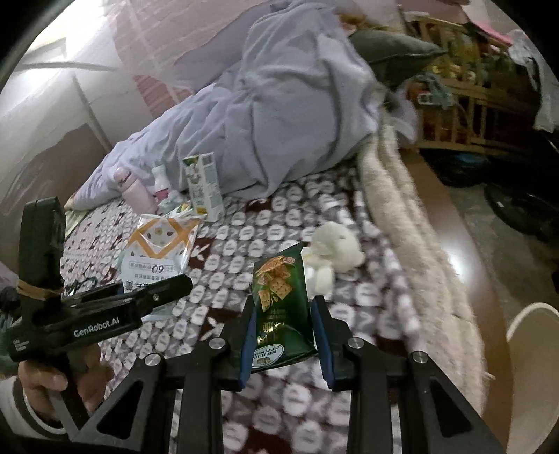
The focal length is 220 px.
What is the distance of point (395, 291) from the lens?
0.151 meters

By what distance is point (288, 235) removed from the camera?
0.931ft

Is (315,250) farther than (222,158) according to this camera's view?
No

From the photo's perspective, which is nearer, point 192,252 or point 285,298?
point 285,298

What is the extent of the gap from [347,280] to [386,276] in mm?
41

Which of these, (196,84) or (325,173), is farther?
(196,84)

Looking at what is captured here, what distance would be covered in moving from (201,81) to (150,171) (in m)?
0.328

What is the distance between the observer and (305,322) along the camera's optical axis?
4.20 inches

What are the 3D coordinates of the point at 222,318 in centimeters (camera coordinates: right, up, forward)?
(-6.7, -8.0, 22.9)

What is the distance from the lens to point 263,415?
142 mm

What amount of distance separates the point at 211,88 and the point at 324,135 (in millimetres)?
334

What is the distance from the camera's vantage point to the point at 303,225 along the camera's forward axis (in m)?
0.286

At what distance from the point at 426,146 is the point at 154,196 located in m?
1.086

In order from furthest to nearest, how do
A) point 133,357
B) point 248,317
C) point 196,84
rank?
point 196,84 > point 133,357 > point 248,317

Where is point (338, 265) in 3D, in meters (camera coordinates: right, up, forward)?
(0.055, -0.017, 0.202)

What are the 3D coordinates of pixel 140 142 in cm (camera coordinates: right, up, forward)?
(-48.6, 36.5, 56.5)

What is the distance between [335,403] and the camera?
5.18 inches

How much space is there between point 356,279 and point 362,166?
0.144 meters

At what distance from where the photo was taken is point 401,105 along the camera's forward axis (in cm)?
27.5

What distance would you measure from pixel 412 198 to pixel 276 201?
19.7 centimetres

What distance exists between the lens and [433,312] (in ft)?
0.423

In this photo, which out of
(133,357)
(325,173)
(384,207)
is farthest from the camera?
(325,173)

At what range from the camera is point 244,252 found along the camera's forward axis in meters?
0.296
